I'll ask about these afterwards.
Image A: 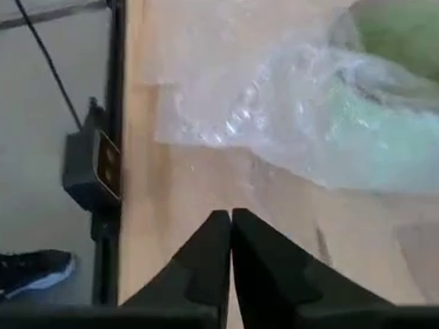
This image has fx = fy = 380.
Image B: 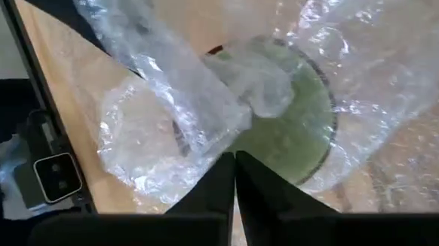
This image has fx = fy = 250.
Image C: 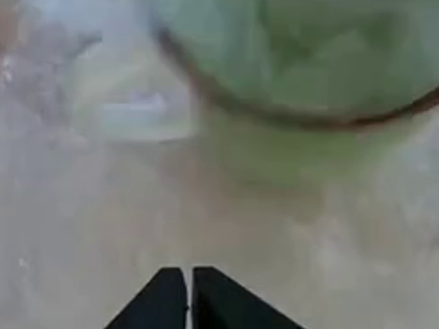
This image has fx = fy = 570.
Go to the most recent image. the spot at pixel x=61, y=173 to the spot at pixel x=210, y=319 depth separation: 146 millimeters
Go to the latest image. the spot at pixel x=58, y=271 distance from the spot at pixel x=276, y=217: 88 millimeters
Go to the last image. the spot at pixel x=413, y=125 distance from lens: 234 millimeters
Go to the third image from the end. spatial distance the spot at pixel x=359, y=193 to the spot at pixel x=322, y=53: 122 millimeters
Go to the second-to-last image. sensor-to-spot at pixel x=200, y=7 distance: 236 millimeters
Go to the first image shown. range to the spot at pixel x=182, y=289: 61 millimeters
